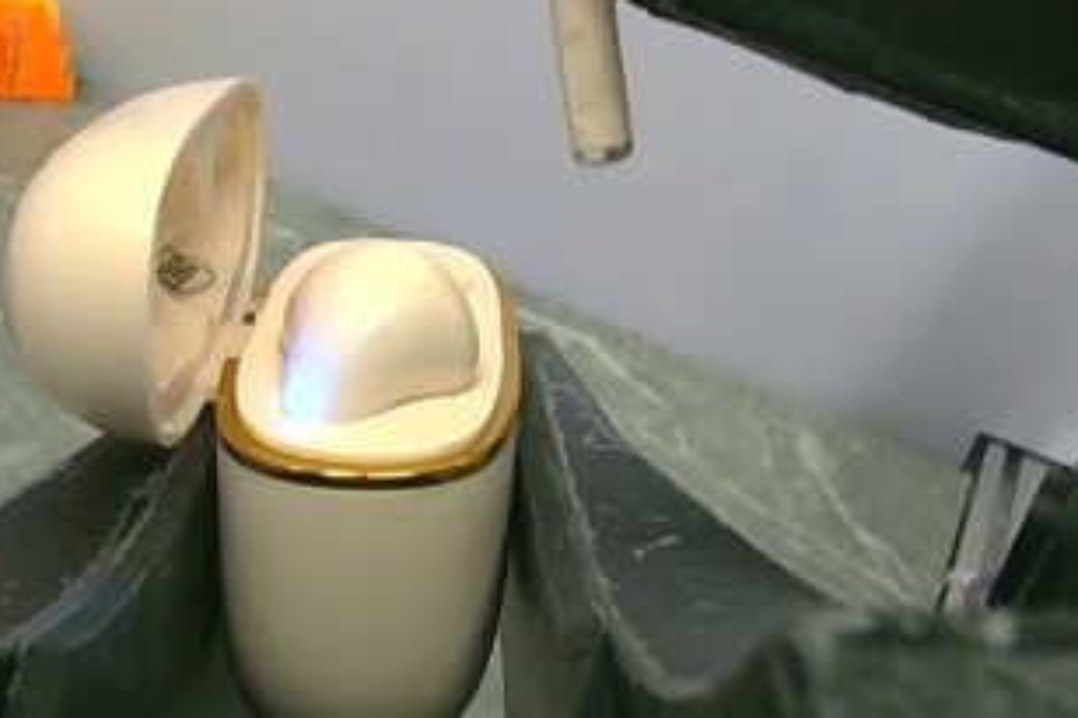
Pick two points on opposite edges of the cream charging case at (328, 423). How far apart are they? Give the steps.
Actual span ≈ 5.2 cm
Opposite edges: (121, 106), (484, 660)
Span in the image = √((484 - 121)² + (660 - 106)²) = 662 px
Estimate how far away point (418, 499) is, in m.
0.094
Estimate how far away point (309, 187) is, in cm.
92.1
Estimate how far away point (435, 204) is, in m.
0.881
